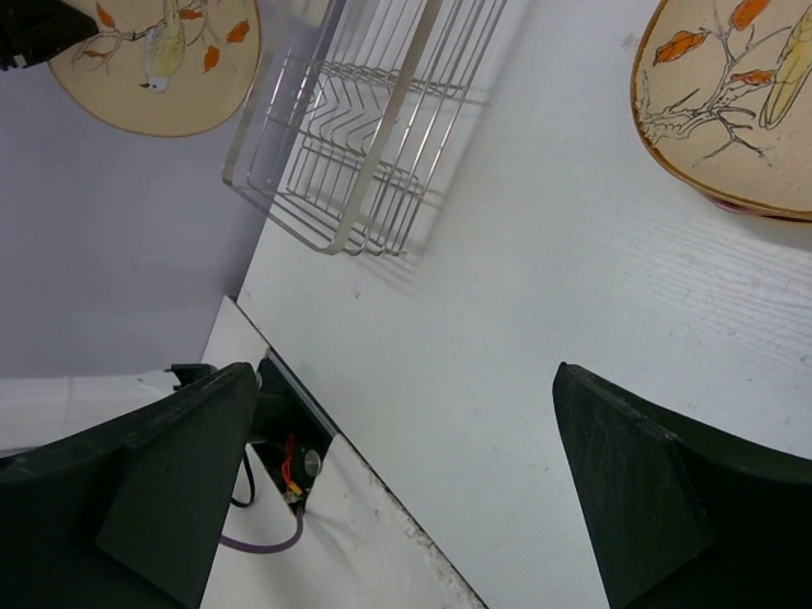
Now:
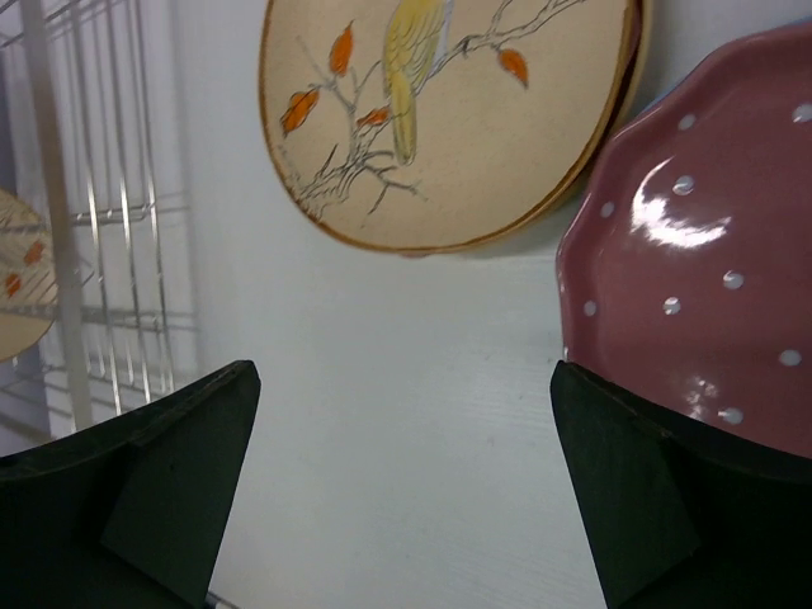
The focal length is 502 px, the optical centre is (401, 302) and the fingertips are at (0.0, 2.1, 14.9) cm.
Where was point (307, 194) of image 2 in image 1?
[650, 121]
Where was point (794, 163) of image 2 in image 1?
out of view
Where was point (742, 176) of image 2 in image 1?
out of view
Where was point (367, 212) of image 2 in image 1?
[703, 156]
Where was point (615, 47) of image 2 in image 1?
out of view
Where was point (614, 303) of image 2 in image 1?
out of view
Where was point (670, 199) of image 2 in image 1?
out of view
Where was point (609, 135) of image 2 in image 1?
out of view
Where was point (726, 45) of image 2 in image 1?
out of view
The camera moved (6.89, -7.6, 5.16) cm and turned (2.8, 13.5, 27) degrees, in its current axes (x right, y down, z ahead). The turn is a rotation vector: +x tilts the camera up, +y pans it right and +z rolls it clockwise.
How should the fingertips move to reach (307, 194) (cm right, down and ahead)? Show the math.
Same point in image 1: (650, 121)
Lens distortion: small
With the camera's turn undone = (650, 121) rotated by (-2.8, -13.5, -27) degrees = (425, 98)
Shift in x = 425 - 307 = 118 px
Pixels from centre = 425 - 401 = 24 px
Depth = (focal length * move right - pixels from centre * move ahead) / shift = (502 * 6.89 - 24 * 5.16) / 118 = (3458.78 - 123.84) / 118 = 3334.94 / 118 = 28.3 cm
Right of the camera = (x - centre x) * depth / focal length = (307 - 401) * 28.3 / 502 = -5.3 cm
Down from the camera = (y - centre y) * depth / focal length = (194 - 302) * 28.3 / 502 = -6.1 cm
Offset = (right, down, depth) - fingertips = (-5.3, -6.1, 28.3) - (0.0, 2.1, 14.9) = (-5.3, -8.2, 13.4) cm
Would the fingertips close on that exact spot? no
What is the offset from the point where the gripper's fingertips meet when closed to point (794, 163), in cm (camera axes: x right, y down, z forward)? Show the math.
Same point in image 1: out of view, so can't triangulate
Depth ≈ 18.5 cm
Right of the camera ≈ 14.7 cm
Down from the camera ≈ -5.2 cm
Offset = (right, down, depth) - fingertips = (14.7, -5.2, 18.5) - (0.0, 2.1, 14.9) = (14.7, -7.3, 3.6) cm
Would the fingertips close on that exact spot? no
